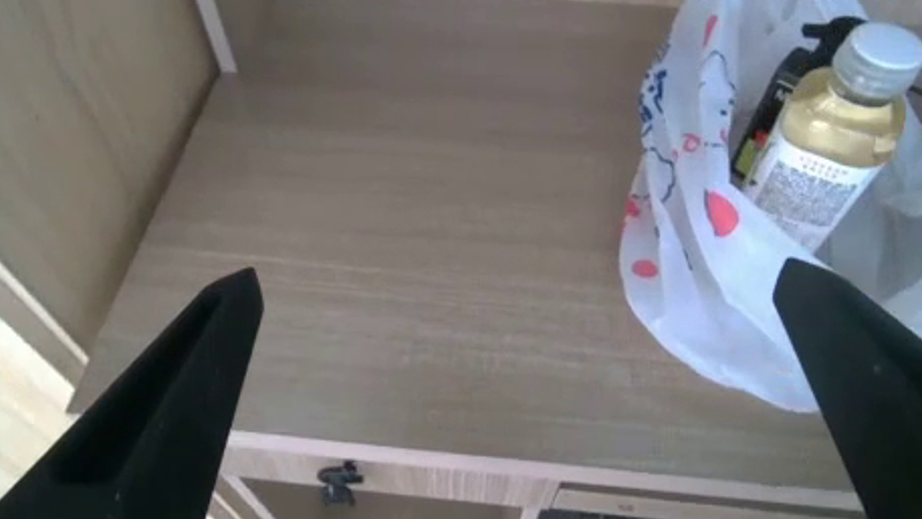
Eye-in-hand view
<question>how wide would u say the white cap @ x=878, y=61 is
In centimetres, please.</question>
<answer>I'd say 4.1 cm.</answer>
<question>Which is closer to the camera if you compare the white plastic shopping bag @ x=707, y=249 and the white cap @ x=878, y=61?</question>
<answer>The white cap, it seems.</answer>
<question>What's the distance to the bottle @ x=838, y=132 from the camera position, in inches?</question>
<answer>Approximately 13.9 in.</answer>
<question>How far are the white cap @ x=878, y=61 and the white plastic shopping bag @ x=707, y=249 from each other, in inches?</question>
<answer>Best guess: 4.9 in.</answer>
